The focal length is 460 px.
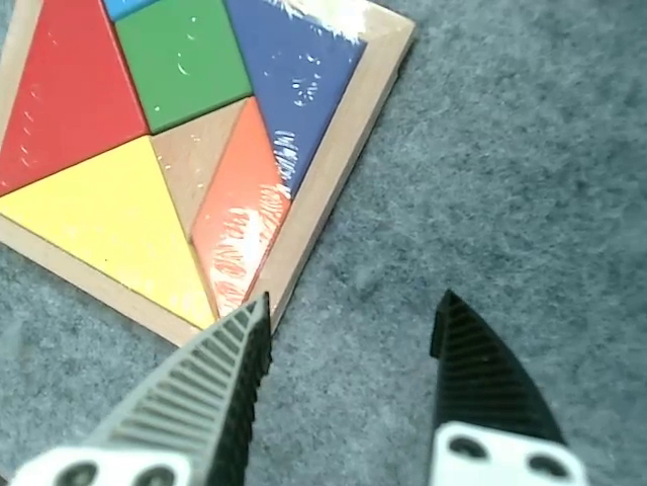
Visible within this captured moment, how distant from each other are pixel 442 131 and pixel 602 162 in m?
0.042

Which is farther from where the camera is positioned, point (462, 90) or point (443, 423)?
point (462, 90)

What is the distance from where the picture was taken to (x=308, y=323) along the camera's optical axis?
0.483 ft

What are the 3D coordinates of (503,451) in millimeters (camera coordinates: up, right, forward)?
(-34, 30, 74)

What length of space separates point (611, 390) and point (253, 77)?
0.135 m

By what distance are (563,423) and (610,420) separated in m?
0.013

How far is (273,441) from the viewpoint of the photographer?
0.519 feet

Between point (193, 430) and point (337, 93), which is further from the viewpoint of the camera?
point (337, 93)

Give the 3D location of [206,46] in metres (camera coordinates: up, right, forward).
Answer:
(0.054, -0.030, 0.130)

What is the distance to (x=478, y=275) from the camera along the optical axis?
134 mm

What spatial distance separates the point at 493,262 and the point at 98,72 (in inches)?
5.08

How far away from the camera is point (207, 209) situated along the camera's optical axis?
138 millimetres

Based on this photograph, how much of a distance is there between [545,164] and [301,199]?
67 millimetres

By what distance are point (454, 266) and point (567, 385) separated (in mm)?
47

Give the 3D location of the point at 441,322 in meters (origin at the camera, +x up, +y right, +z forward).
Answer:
(-0.021, 0.032, 0.113)

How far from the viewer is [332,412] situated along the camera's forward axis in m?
0.151

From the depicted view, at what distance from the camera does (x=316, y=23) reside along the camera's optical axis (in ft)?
0.406

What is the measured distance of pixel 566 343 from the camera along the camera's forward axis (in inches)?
5.21

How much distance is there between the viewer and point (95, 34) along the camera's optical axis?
137 mm

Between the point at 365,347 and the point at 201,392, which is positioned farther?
the point at 365,347

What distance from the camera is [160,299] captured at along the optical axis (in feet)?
0.482
